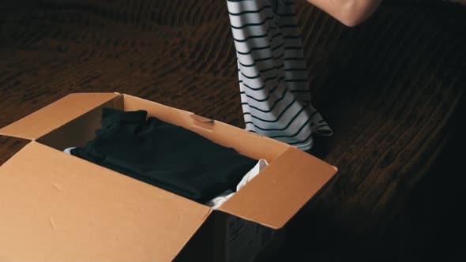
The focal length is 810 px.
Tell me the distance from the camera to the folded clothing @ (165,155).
~1.72 m
